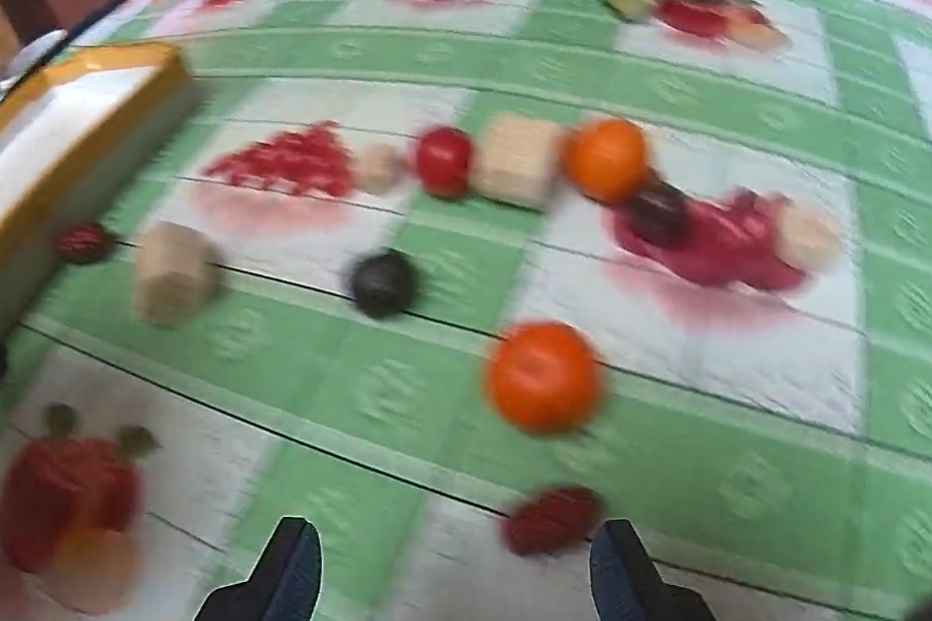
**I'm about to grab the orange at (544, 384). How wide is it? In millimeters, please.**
34

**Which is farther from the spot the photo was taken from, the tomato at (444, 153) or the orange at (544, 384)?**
tomato

